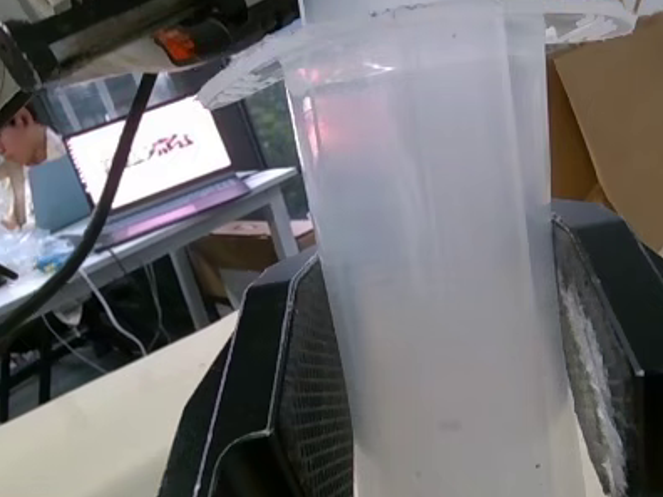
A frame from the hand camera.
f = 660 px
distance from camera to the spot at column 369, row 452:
3.8 inches
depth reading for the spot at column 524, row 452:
3.5 inches
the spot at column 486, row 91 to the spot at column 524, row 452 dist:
1.9 inches
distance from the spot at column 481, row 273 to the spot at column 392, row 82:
1.0 inches
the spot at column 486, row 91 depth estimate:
3.1 inches
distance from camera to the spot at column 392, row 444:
3.7 inches
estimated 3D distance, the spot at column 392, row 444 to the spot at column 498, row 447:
0.6 inches
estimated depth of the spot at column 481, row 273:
3.3 inches
